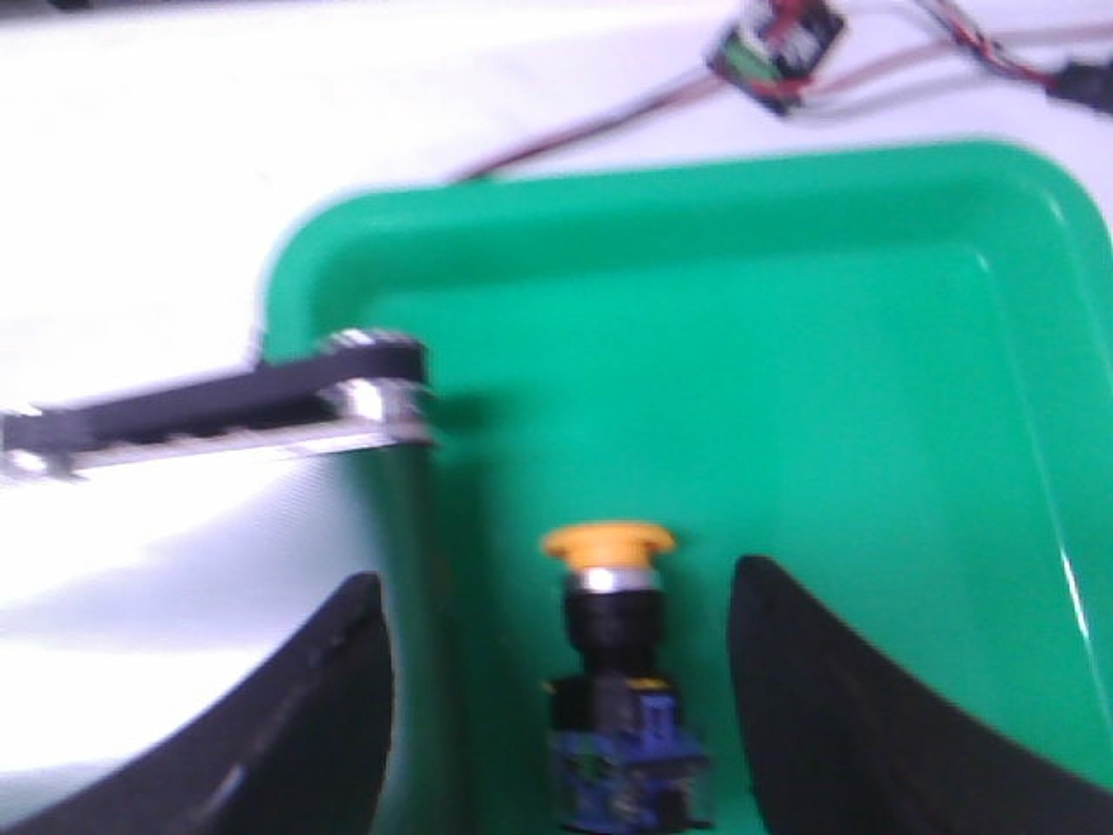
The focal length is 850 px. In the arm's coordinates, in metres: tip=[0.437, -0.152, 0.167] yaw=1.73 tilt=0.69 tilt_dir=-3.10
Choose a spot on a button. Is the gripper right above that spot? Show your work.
Button: at (611, 670)
Going straight down, the gripper lands at: (527, 662)
Gap right in the image ~ 0.022 m
Gap up in the image ~ -0.003 m
Image right, in the arm's axes = (cos(yaw), sin(yaw)) = (cos(1.73), sin(1.73)) = (-0.159, 0.987)
Image up, in the arm's axes = (-sin(yaw), cos(yaw)) = (-0.987, -0.159)
Move = gap right * image right + gap up * image up = 0.022 * (-0.159, 0.987) + (-0.003) * (-0.987, -0.159) = (-0.001, 0.022) m
New position = tip + move = (0.437, -0.152) + (-0.001, 0.022) = (0.436, -0.130) m
Length of the move = sqrt((-0.001)**2 + 0.022**2) = 0.022 m
Lined up (within 0.02 m)? 0.022 >= 0.02, so no
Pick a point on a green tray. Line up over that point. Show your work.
Green tray: at (872, 400)
Going straight down, the gripper lands at: (527, 662)
Gap right in the image ~ 0.116 m
Gap up in the image ~ 0.082 m
Image right, in the arm's axes = (cos(yaw), sin(yaw)) = (cos(1.73), sin(1.73)) = (-0.159, 0.987)
Image up, in the arm's axes = (-sin(yaw), cos(yaw)) = (-0.987, -0.159)
Move = gap right * image right + gap up * image up = 0.116 * (-0.159, 0.987) + 0.082 * (-0.987, -0.159) = (-0.099, 0.101) m
New position = tip + move = (0.437, -0.152) + (-0.099, 0.101) = (0.338, -0.051) m
Length of the move = sqrt((-0.099)**2 + 0.101**2) = 0.141 m
Lined up before moving (within 0.02 m)? 0.141 >= 0.02, so no
